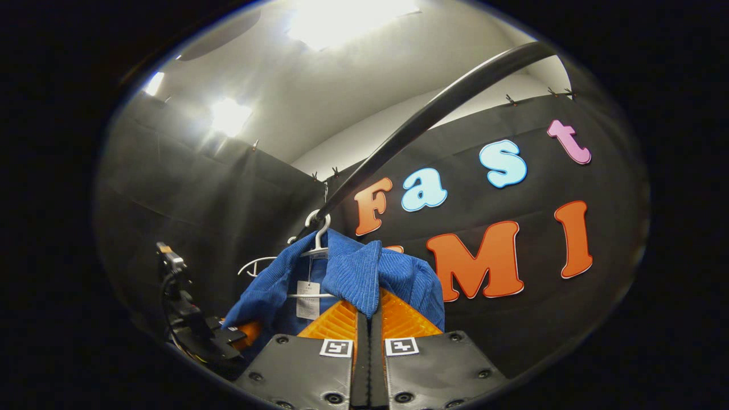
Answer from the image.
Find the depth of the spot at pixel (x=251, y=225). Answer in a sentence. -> Seen from the camera, the spot at pixel (x=251, y=225) lies at a depth of 37.8 inches.
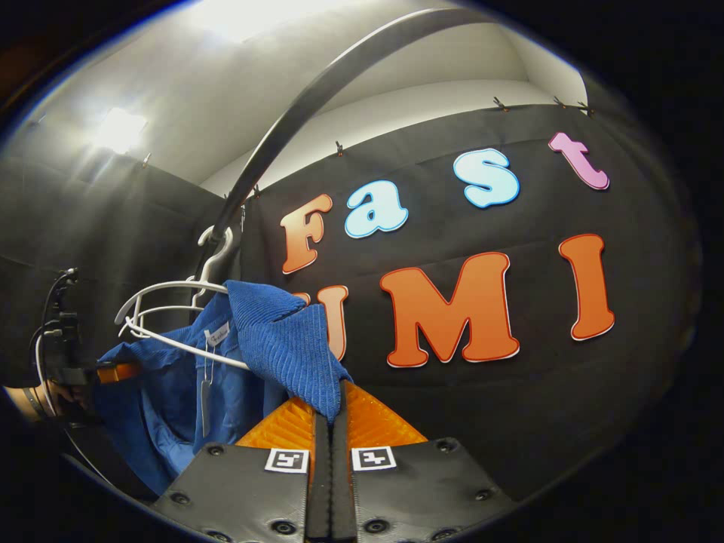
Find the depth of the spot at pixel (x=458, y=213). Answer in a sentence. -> Seen from the camera, the spot at pixel (x=458, y=213) lies at a depth of 26.0 inches.
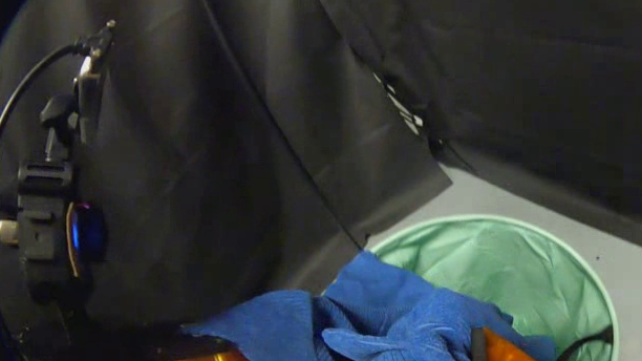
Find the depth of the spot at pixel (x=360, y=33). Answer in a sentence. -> Seen from the camera, the spot at pixel (x=360, y=33) lies at a depth of 34.5 inches.
